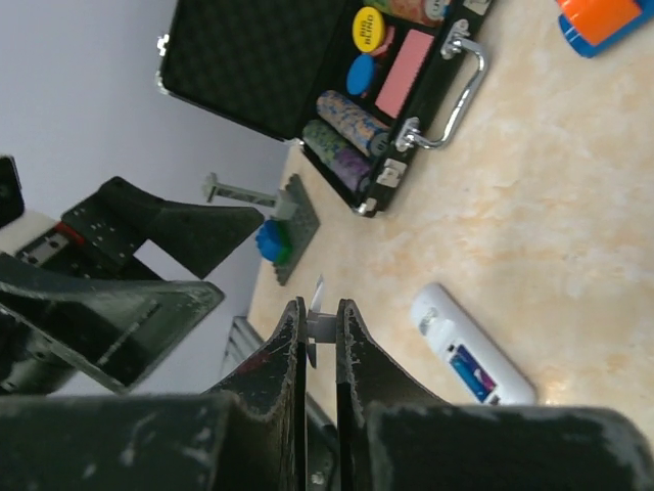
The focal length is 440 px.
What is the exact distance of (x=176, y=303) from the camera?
23.4 centimetres

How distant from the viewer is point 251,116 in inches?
24.93

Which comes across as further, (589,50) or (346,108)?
(346,108)

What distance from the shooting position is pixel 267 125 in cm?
64.1

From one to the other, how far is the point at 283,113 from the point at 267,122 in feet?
0.089

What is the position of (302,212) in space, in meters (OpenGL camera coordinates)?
(-0.036, 0.050, -0.665)

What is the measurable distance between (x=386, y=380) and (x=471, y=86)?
0.389 m

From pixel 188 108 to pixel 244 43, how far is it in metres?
0.174

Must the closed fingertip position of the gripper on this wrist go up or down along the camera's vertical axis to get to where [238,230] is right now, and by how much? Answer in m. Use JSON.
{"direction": "up", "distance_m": 0.032}

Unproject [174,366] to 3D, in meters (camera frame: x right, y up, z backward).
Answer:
(-0.281, -0.223, -0.818)

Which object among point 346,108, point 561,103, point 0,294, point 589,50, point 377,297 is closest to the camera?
point 0,294

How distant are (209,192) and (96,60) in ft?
0.854

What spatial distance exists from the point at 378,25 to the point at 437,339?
1.210 ft

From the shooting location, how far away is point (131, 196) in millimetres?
315

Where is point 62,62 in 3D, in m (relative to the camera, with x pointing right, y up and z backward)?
(-0.371, 0.256, -0.624)

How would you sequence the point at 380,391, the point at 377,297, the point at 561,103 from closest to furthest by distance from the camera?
1. the point at 380,391
2. the point at 561,103
3. the point at 377,297

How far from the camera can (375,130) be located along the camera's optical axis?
1.547 feet

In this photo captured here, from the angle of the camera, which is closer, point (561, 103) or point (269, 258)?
point (561, 103)

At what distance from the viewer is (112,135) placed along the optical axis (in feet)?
2.215

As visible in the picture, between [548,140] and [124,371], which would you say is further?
[548,140]

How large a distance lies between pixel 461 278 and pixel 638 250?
14.5 cm

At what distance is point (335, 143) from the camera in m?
0.541

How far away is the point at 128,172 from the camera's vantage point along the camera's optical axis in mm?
697

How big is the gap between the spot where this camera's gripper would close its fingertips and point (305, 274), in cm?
49.5

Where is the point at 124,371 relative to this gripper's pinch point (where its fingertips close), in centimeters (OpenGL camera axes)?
(-11.3, -4.9, -10.0)

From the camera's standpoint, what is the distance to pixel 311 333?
11.0 cm

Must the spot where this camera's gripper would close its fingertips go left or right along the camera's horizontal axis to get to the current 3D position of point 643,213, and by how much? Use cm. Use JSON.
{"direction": "right", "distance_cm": 20.2}
